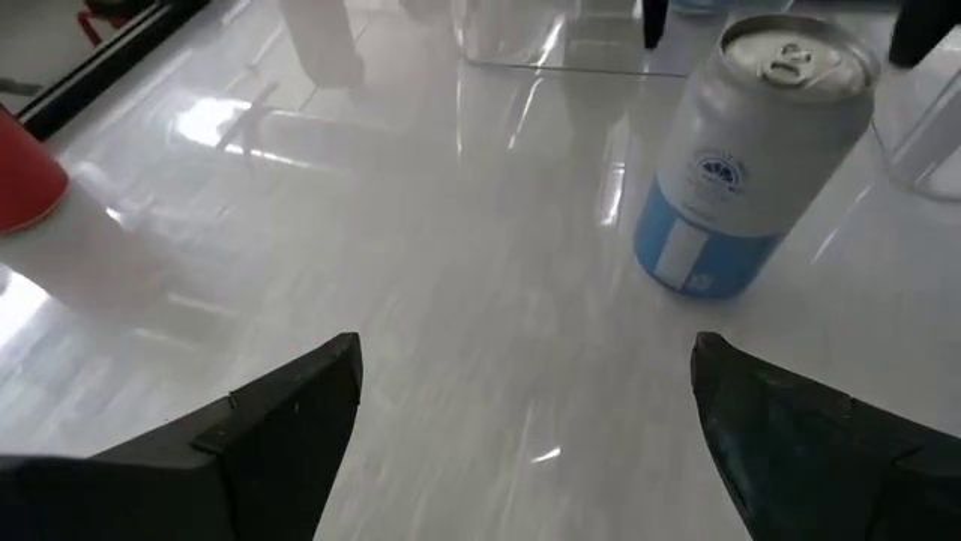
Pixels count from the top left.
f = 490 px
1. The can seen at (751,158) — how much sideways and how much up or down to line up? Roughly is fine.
89 mm to the right; 35 mm up.
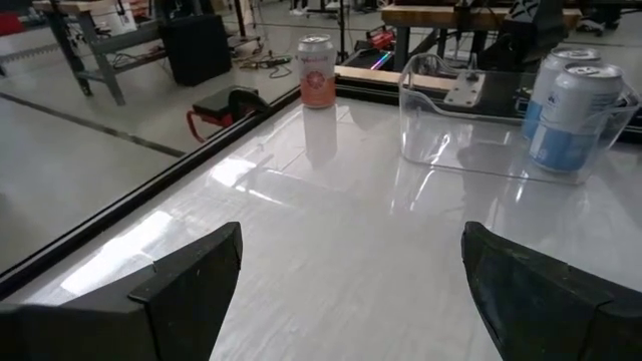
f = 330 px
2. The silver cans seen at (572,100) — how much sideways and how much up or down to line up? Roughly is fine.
273 mm to the right; 19 mm up.
